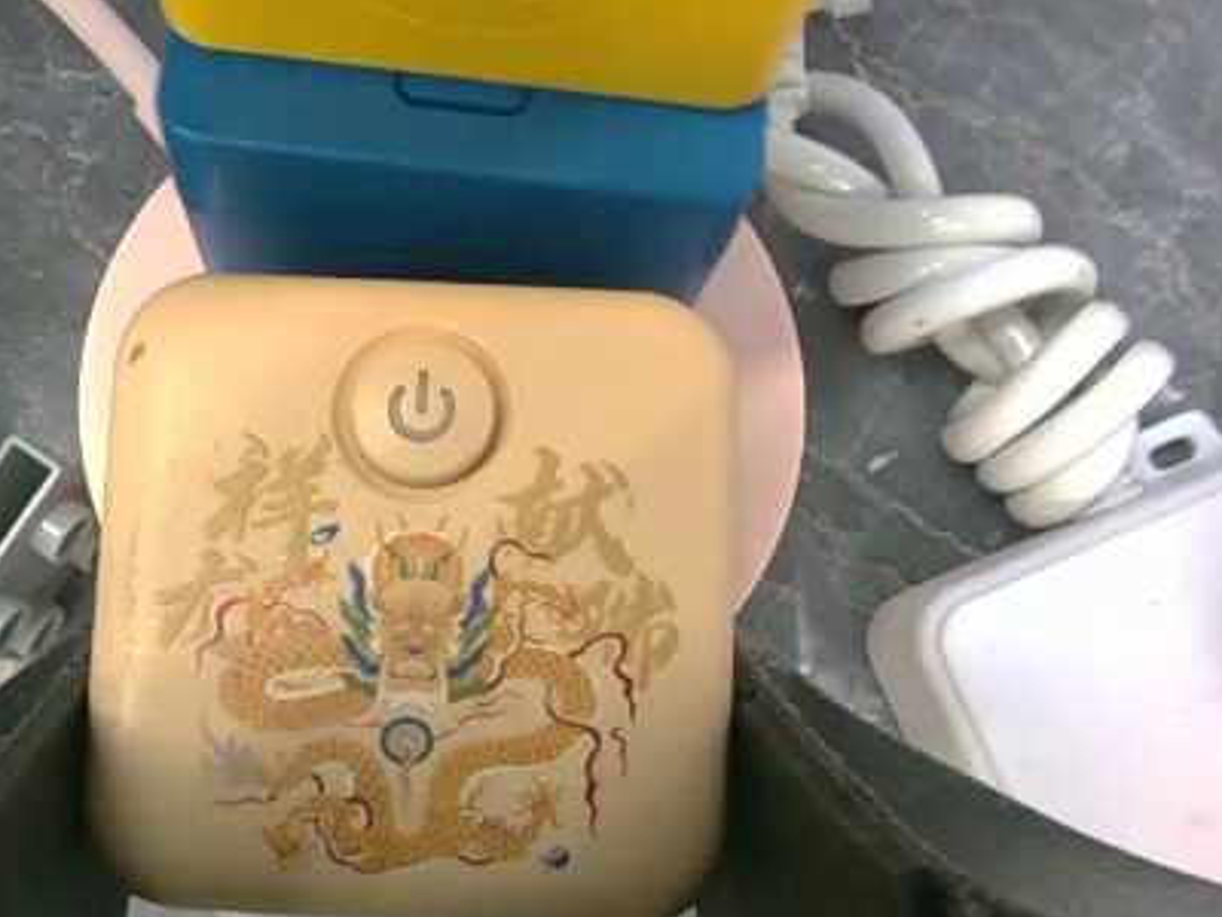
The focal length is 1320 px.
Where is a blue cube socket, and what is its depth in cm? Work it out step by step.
Position in the image: (355, 175)
Opposite edges: (174, 151), (738, 217)
Span in the image = sqrt((738 - 174)^2 + (217 - 151)^2) = 568 px
Real span: about 4.8 cm
Distance = focal length * real span / span in the image = 1320 * 4.8 / 568 = 11.2 cm
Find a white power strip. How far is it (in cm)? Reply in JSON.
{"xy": [1095, 658], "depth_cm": 17.6}
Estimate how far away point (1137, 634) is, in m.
0.176
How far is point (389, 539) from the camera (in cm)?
11.4
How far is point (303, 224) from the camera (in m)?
0.121
